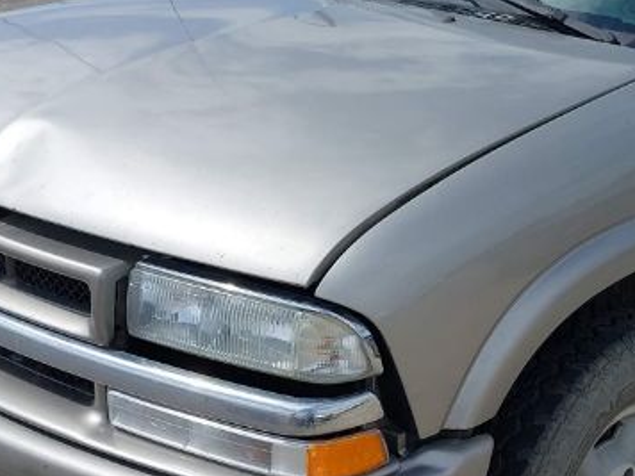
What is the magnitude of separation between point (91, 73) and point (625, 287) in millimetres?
1289

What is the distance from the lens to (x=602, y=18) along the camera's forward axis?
292 cm

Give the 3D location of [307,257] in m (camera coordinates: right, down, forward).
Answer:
(-0.01, 0.03, 2.01)

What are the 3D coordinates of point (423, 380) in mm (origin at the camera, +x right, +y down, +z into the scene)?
(187, 250, 2084)

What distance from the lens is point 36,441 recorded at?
7.40 feet

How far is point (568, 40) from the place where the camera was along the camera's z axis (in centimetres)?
286

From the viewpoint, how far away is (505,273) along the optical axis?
7.06 feet

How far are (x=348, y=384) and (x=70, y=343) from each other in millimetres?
540

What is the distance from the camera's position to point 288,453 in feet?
6.63

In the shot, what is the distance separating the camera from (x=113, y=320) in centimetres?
218

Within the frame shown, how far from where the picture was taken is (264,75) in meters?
2.64

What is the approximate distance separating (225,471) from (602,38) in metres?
1.46

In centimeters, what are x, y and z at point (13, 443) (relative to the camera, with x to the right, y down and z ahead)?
(-55, 38, 227)

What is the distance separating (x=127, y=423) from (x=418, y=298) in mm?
573

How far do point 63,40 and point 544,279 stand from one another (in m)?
1.38

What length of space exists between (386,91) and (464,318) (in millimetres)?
621

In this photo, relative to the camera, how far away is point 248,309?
6.72 ft

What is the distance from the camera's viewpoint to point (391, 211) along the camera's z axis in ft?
6.82
